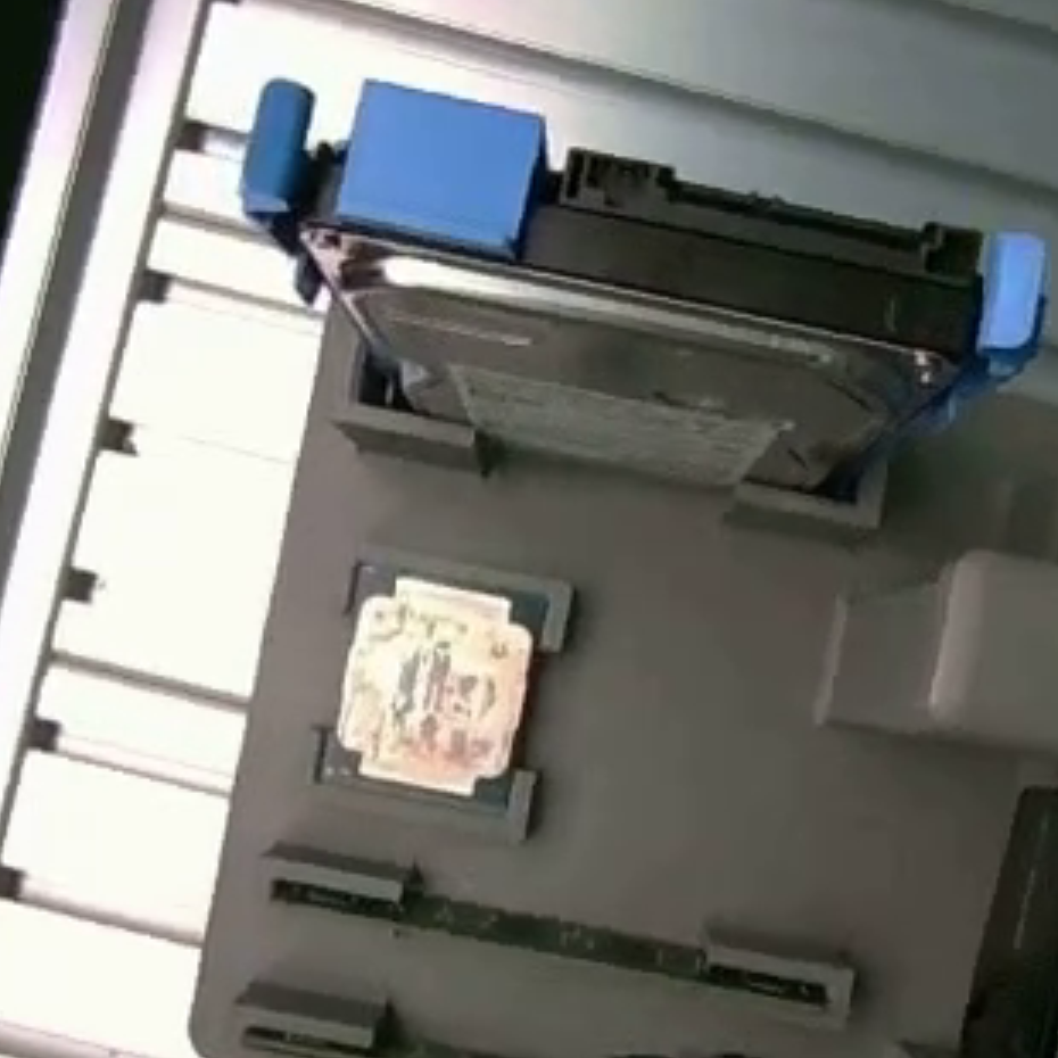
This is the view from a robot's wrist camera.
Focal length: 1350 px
grip width for the processor chip at (435, 677): 4.4 centimeters
real distance the hard drive at (619, 315) to the processor chip at (435, 677): 14.4 centimeters
the processor chip at (435, 677)/the hard drive at (619, 315) closer to camera: The hard drive
